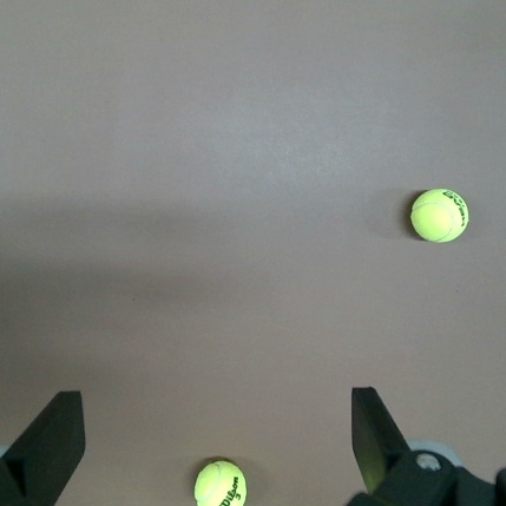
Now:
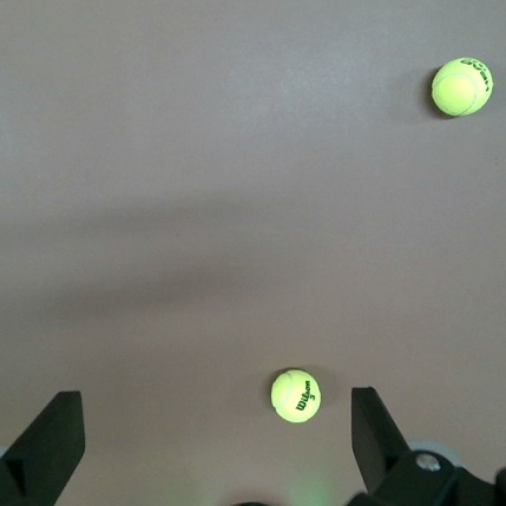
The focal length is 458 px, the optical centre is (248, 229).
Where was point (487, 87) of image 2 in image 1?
[463, 223]
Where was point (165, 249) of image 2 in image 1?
[117, 311]
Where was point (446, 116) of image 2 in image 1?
[420, 238]
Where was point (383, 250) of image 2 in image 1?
[337, 354]
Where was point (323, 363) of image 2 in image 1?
[255, 459]
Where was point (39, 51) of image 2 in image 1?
[33, 85]
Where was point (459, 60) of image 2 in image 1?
[441, 191]
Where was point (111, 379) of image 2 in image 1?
hidden
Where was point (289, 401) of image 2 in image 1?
[213, 497]
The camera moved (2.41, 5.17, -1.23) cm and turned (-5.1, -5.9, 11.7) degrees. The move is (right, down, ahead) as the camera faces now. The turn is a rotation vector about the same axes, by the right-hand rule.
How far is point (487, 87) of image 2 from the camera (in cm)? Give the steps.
In image 1: (463, 223)
Lens distortion: small
With the camera's turn undone = (463, 223) rotated by (5.1, 5.9, -11.7) degrees = (515, 129)
Shift in y = 129 − 87 = 42 px
Pixels from centre = 129 − 229 = -100 px
Depth = (focal length × move down − pixels from centre × move ahead) ÷ shift = (458 × 5.17 − (-100) × (-1.23)) ÷ 42 = (2367.86 − 123) ÷ 42 = 2244.86 ÷ 42 = 53.4 cm
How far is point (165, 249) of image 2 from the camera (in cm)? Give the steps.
In image 1: (117, 311)
Lens distortion: small
With the camera's turn undone = (117, 311) rotated by (5.1, 5.9, -11.7) degrees = (182, 288)
Shift in y = 288 − 249 = 39 px
Pixels from centre = 288 − 229 = 59 px
Depth = (focal length × move down − pixels from centre × move ahead) ÷ shift = (458 × 5.17 − 59 × (-1.23)) ÷ 39 = (2367.86 − (-72.57)) ÷ 39 = 2440.43 ÷ 39 = 62.6 cm
